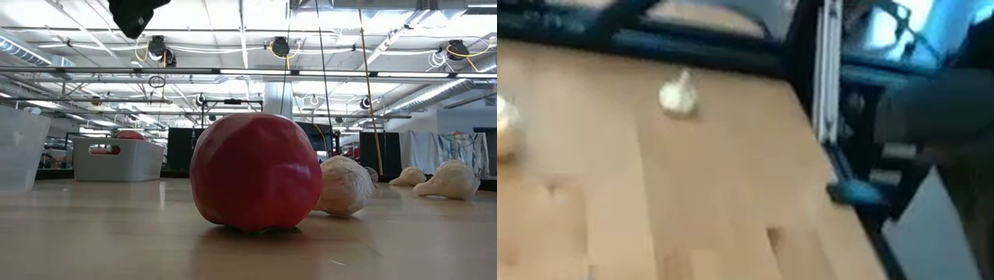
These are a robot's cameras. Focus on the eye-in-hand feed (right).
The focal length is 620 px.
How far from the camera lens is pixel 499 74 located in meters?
0.565

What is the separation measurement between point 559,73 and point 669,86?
0.354 feet

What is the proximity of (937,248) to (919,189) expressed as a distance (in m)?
0.302

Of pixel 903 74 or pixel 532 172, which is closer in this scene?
pixel 532 172

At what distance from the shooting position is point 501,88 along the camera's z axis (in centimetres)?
54.8

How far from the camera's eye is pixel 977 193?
0.279 m

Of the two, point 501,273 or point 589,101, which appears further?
point 589,101

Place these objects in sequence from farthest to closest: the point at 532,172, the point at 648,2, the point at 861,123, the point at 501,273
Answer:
the point at 861,123 > the point at 648,2 > the point at 532,172 > the point at 501,273

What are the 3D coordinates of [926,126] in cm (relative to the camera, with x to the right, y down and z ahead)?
(7.7, -0.5, 27.3)

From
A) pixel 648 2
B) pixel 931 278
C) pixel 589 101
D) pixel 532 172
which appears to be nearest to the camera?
pixel 532 172

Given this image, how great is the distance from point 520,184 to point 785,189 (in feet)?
0.732

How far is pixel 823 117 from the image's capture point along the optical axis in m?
0.645

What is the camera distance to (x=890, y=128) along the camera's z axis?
0.949 ft

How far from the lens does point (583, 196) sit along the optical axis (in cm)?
46.2

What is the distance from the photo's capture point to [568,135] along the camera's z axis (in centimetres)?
51.8

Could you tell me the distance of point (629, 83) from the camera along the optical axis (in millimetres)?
618

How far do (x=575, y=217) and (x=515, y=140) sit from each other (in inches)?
3.06

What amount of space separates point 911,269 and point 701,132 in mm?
224

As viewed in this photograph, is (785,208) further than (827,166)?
No

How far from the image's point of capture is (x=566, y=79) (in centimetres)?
59.2

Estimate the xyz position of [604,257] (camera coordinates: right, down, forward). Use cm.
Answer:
(-9.7, 8.1, 41.5)

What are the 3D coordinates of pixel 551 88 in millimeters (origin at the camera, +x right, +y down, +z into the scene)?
(-180, -47, 572)

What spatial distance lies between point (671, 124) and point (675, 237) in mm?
151
